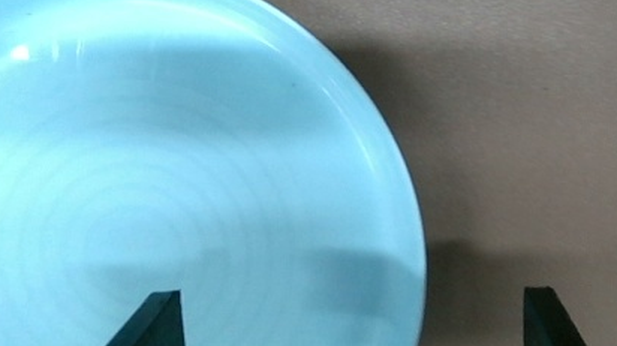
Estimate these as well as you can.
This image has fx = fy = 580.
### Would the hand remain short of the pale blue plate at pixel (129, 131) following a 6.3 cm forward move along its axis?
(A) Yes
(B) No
B

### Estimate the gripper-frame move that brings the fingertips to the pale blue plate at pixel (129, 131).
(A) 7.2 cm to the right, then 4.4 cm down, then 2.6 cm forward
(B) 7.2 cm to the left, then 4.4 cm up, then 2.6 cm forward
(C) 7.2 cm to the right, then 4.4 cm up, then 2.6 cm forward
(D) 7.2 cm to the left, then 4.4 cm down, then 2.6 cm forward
B

